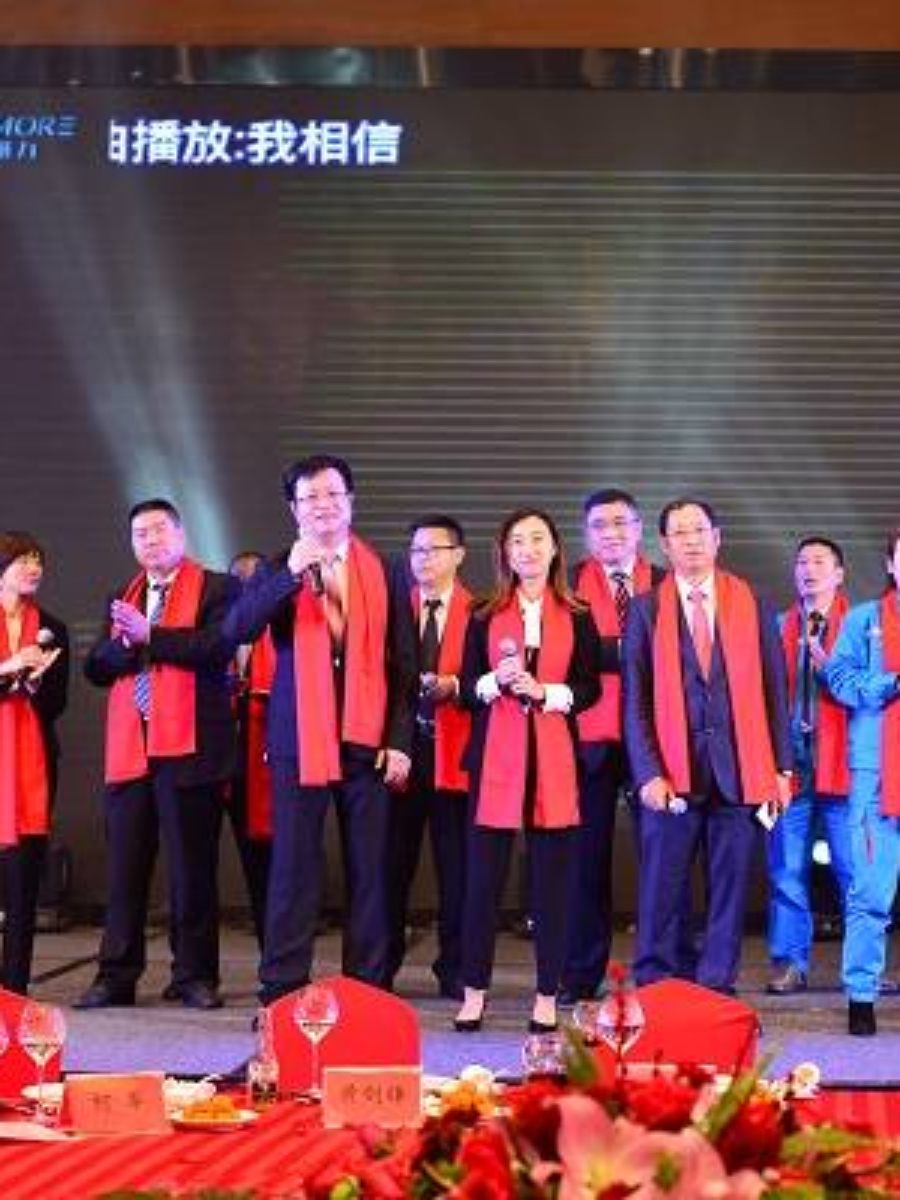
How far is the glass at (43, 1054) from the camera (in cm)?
490.0
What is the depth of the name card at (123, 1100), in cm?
488.0
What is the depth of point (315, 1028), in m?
4.911
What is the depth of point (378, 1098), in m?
4.590
